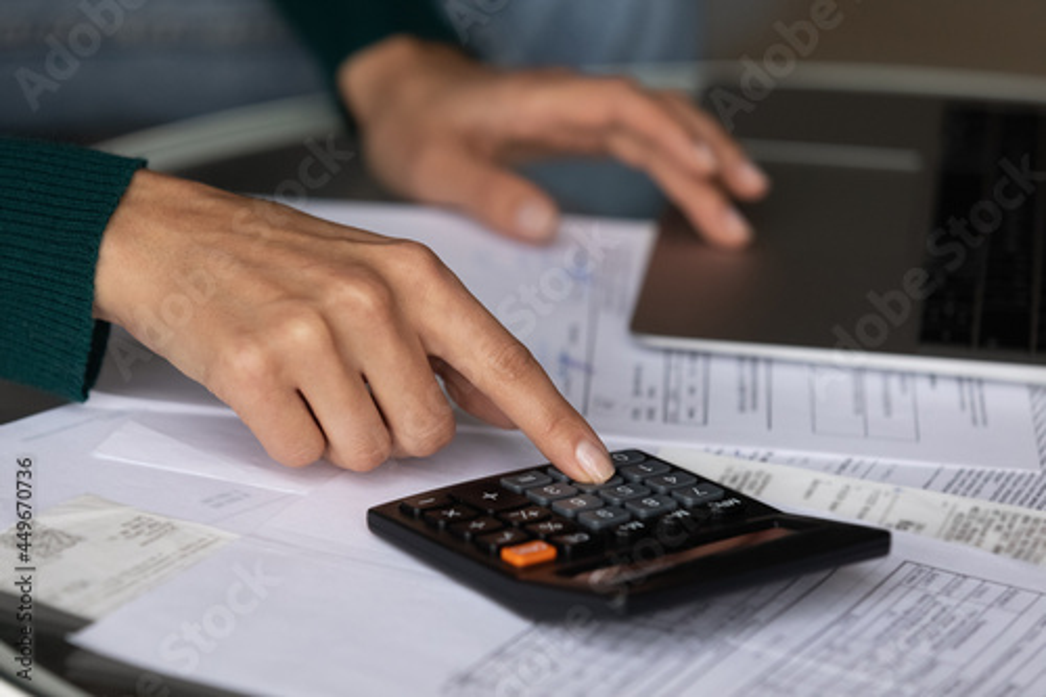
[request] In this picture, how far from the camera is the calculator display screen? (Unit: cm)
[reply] Depth: 56.1 cm.
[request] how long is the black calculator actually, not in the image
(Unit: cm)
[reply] It's 14.7 cm long.
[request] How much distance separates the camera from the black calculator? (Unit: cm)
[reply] 57.5 cm.
